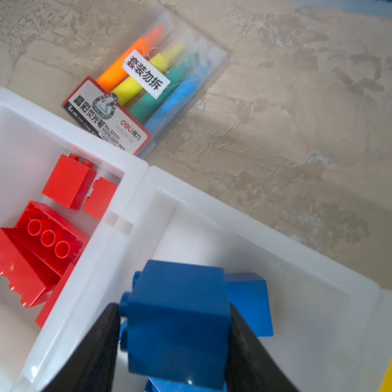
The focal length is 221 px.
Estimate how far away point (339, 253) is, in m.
0.172
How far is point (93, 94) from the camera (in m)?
0.211
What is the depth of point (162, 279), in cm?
9.6
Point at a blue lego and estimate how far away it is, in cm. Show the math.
Position in the image: (177, 318)
Edges: (127, 318), (229, 330)
Size in the image = √((229 − 127)² + (330 − 318)²) = 103 px
Real size ≈ 3.7 cm
Distance from the camera = focal length × real size / size in the image = 221 × 3.7 / 103 = 7.9 cm
